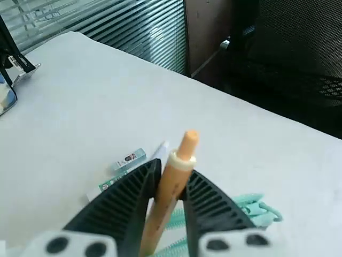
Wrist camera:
Compute the depth of the orange pen seen at (179, 160) in camera coordinates. Report lengths in cm. Reply in plain English. Looking through the camera, the orange pen seen at (179, 160) is about 11.1cm away.
Give the depth of the pouch seen at (260, 209) relative to the camera. Report lengths in cm. Reply in plain English. The range from the camera to the pouch seen at (260, 209) is 36.5cm.
How far back from the lens is point (22, 237), in cm? Reply in plain English. Judging by eye, point (22, 237) is 34.1cm from the camera.
Point (130, 199) or point (236, 184): which one is nearer the camera? Reply in plain English. For point (130, 199) versus point (236, 184), closer to the camera is point (130, 199).
